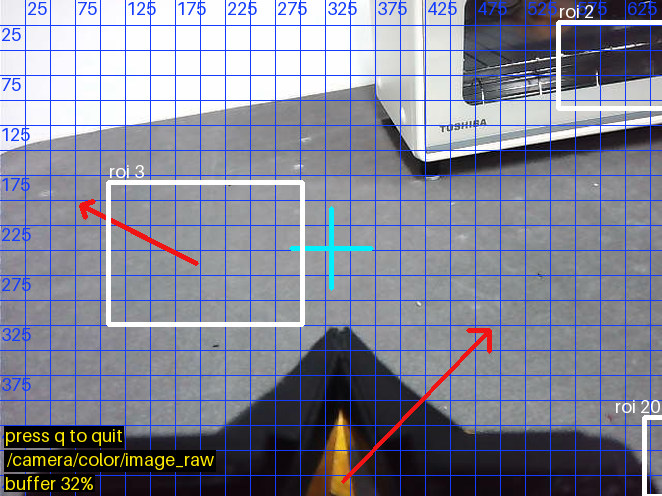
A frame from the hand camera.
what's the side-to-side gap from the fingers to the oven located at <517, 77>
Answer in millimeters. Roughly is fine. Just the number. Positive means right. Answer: 147
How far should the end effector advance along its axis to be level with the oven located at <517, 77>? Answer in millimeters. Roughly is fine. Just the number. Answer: 311
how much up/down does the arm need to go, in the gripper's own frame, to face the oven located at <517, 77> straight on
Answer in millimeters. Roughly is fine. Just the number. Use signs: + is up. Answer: 67
